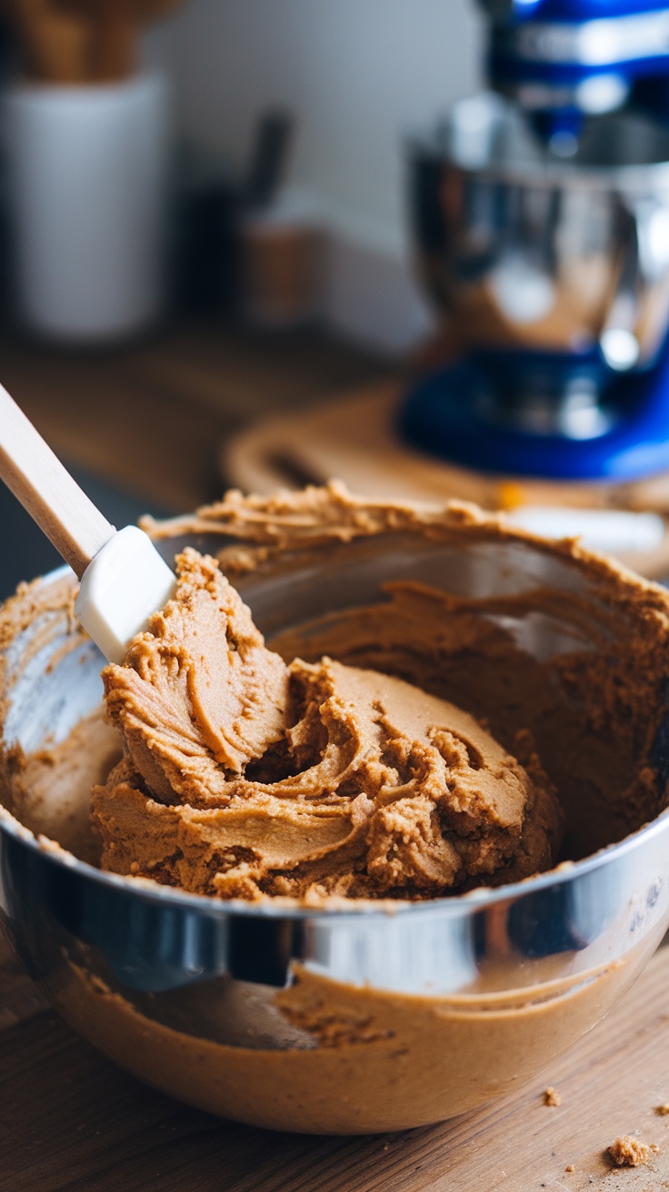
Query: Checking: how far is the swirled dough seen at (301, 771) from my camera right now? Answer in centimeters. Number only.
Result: 65.9
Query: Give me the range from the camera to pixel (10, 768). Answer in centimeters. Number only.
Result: 65.7
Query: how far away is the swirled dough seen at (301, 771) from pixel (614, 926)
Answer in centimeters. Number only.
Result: 13.6
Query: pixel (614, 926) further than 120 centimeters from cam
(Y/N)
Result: N
